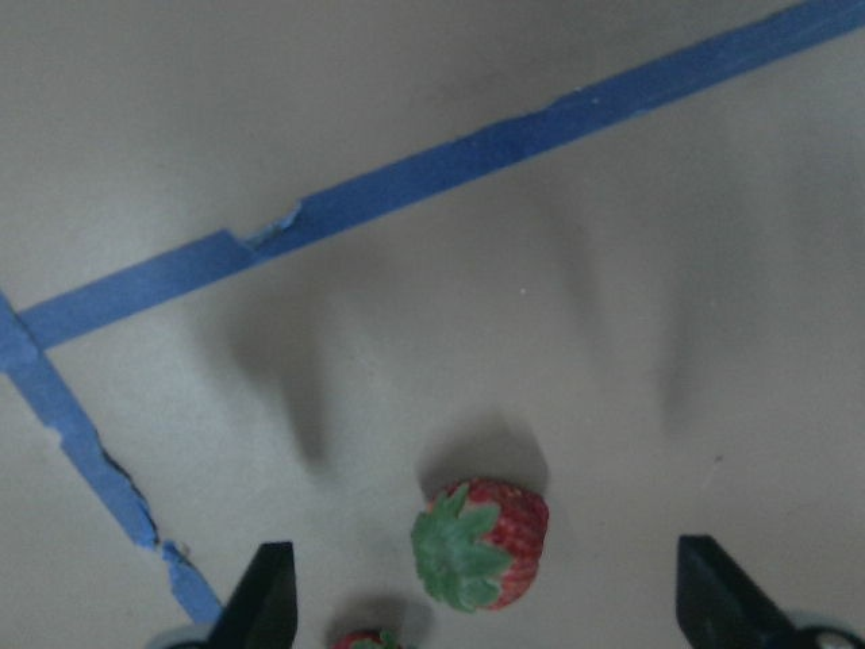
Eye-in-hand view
Prompt: Q: Based on the wrist camera image, which vertical direction must the end effector shift to point directly at the strawberry at (479, 534)?
Response: up

